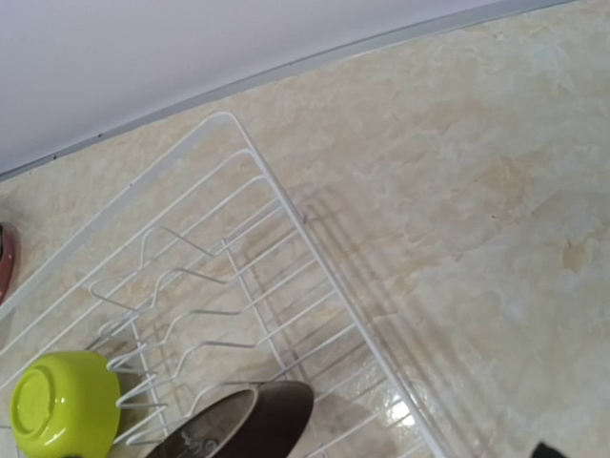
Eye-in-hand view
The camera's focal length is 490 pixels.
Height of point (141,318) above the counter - 0.0 centimeters
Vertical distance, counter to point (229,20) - 6.5 centimeters
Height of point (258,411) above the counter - 9.0 centimeters
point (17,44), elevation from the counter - 16.3 centimeters
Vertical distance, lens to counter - 31.8 centimeters
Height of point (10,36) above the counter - 17.6 centimeters
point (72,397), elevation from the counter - 7.0 centimeters
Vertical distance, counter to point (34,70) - 12.1 centimeters
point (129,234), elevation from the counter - 0.0 centimeters
